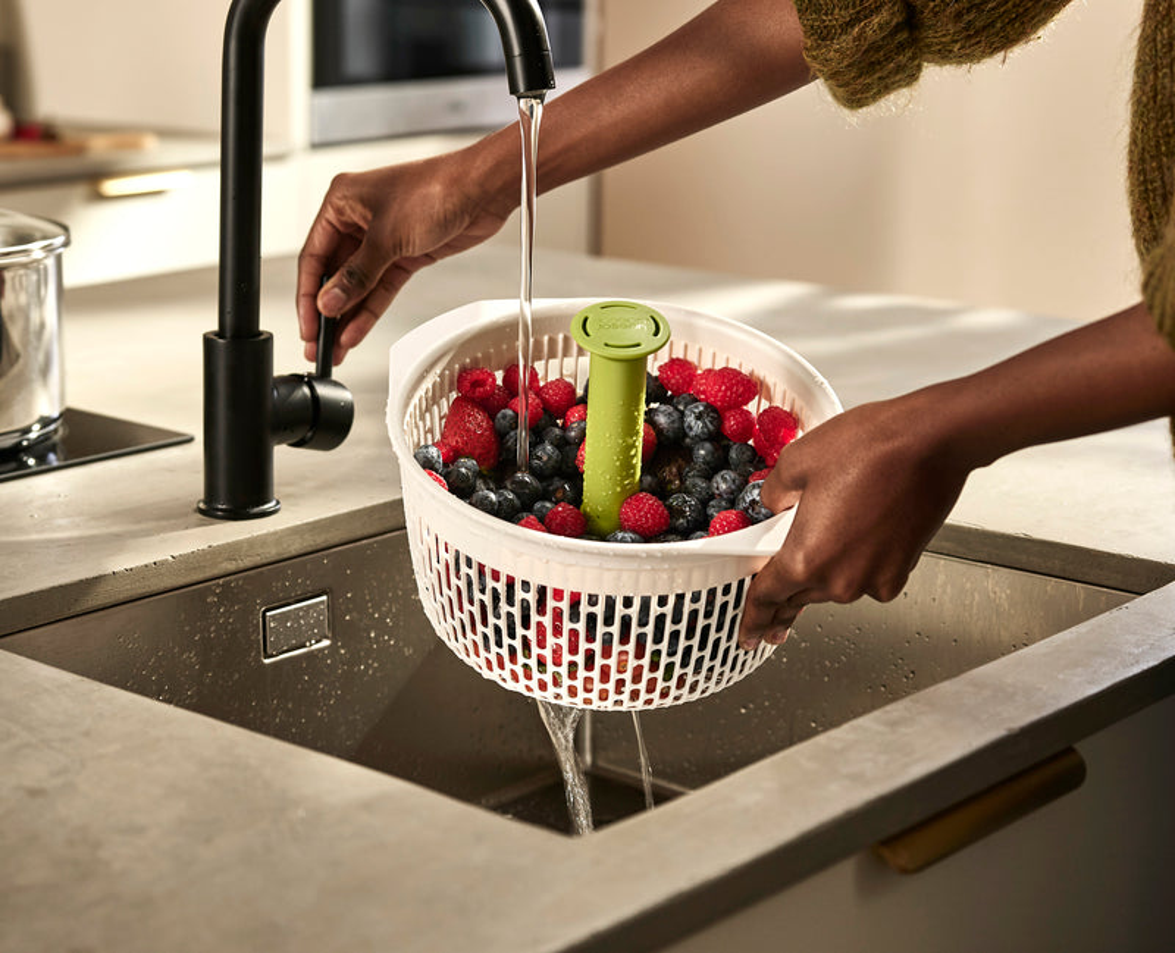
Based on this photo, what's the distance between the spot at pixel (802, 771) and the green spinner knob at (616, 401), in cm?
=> 21.8 cm
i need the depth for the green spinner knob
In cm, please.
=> 108.2 cm
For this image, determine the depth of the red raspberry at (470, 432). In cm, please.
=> 113.3 cm
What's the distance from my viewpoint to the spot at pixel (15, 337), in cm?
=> 122.4 cm
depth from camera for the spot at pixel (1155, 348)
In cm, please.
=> 96.3 cm
